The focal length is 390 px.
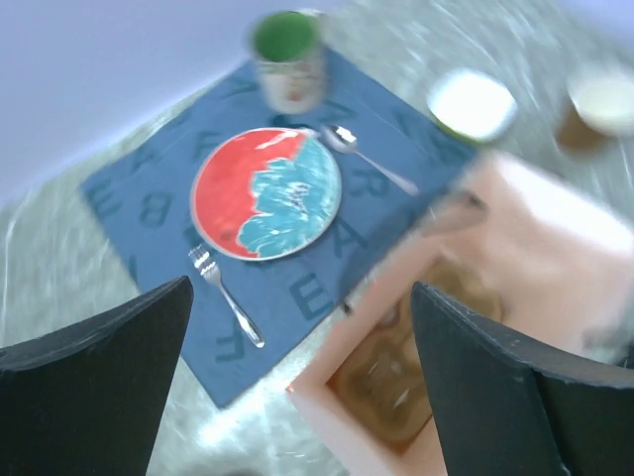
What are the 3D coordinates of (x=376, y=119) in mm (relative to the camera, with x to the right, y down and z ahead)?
(97, -191, 613)

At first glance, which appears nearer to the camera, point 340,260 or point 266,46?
point 340,260

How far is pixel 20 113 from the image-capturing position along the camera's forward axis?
1.801 ft

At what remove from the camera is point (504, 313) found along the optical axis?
0.451m

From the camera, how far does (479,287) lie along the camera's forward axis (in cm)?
46.9

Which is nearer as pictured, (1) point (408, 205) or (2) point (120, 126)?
(1) point (408, 205)

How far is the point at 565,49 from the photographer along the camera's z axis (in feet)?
2.067

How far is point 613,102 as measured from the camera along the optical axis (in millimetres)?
478

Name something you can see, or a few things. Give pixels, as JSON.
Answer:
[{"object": "bag", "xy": [515, 257]}]

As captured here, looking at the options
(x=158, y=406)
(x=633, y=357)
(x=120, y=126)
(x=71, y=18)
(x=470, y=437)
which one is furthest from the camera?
(x=120, y=126)

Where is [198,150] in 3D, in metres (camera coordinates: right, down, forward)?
(-0.190, -0.146, 0.627)

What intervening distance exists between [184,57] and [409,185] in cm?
42.1

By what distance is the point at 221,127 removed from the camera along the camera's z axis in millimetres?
639

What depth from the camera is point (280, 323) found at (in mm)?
511

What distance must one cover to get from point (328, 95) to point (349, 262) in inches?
11.49

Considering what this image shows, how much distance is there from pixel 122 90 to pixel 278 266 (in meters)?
0.383

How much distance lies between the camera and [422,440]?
1.358 feet

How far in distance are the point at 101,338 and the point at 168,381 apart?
0.047 m
